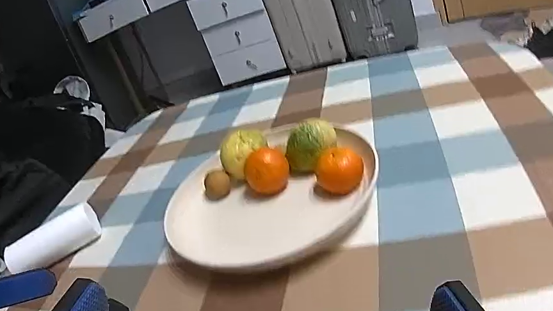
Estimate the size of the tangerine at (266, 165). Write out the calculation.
True span ≈ 4.3 cm
Endpoints: (266, 146), (266, 195)
Span in pixels = 195 − 146 = 49 px
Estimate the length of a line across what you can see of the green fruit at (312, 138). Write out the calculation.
True span ≈ 5.2 cm
Endpoints: (290, 165), (327, 122)
Span in pixels = √((327 − 290)² + (165 − 122)²) = 57 px
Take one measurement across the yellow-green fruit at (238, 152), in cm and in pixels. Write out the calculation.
True span ≈ 4.9 cm
Endpoints: (226, 171), (253, 130)
Span in pixels = √((253 − 226)² + (171 − 130)²) = 49 px
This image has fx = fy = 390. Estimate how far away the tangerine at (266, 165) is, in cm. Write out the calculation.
Depth = focal length × true span / span in pixels = 390 × 4.3 / 49 = 34.2 cm
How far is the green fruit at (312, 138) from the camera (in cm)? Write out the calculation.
Depth = focal length × true span / span in pixels = 390 × 5.2 / 57 = 35.6 cm
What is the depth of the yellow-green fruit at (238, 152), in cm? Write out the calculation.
Depth = focal length × true span / span in pixels = 390 × 4.9 / 49 = 39.0 cm
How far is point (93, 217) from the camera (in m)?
0.419
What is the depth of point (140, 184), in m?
0.493
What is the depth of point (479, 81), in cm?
42.0
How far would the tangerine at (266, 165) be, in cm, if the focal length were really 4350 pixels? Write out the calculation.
Depth = focal length × true span / span in pixels = 4350 × 4.3 / 49 = 381.7 cm
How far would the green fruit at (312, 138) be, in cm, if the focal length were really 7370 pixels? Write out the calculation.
Depth = focal length × true span / span in pixels = 7370 × 5.2 / 57 = 672.4 cm
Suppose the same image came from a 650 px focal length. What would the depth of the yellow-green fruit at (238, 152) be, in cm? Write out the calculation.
Depth = focal length × true span / span in pixels = 650 × 4.9 / 49 = 65.0 cm
